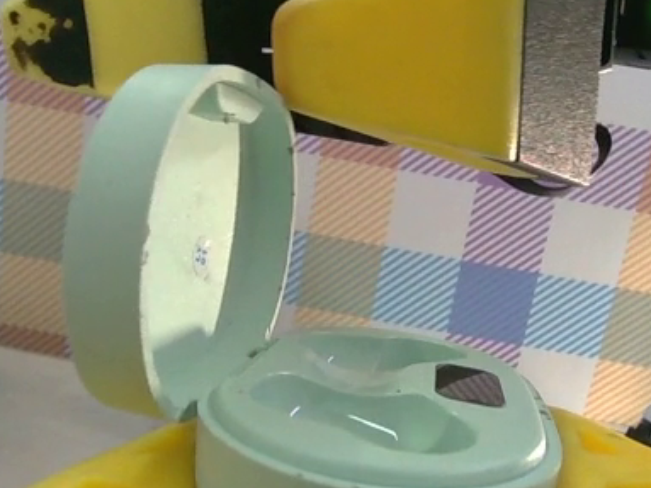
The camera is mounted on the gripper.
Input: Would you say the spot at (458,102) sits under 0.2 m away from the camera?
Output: Yes
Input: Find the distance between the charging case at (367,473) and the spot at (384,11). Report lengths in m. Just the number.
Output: 0.062
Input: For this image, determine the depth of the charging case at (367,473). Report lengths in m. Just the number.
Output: 0.060
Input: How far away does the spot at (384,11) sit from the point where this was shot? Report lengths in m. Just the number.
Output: 0.092
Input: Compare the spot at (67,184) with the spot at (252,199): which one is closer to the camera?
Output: spot at (252,199)
